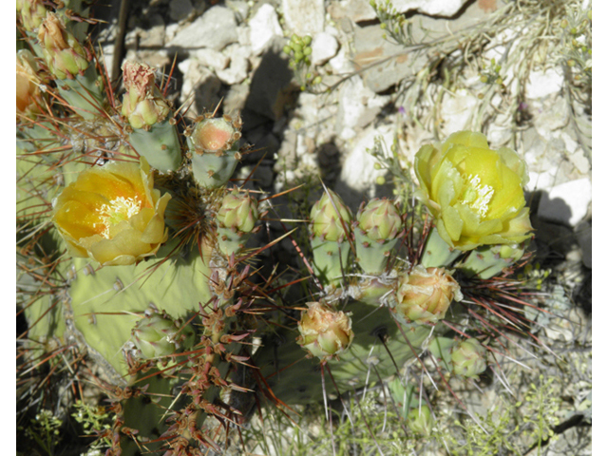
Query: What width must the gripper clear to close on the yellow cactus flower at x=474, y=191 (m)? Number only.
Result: 0.078
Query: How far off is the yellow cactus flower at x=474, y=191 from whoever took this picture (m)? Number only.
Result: 0.418
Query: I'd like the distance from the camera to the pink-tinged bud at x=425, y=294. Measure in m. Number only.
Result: 0.382
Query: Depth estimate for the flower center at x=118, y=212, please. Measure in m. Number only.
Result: 0.406
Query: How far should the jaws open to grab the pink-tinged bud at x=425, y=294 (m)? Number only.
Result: 0.039
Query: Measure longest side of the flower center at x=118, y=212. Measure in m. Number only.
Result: 0.030
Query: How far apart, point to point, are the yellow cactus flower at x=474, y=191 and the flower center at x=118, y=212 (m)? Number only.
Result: 0.216
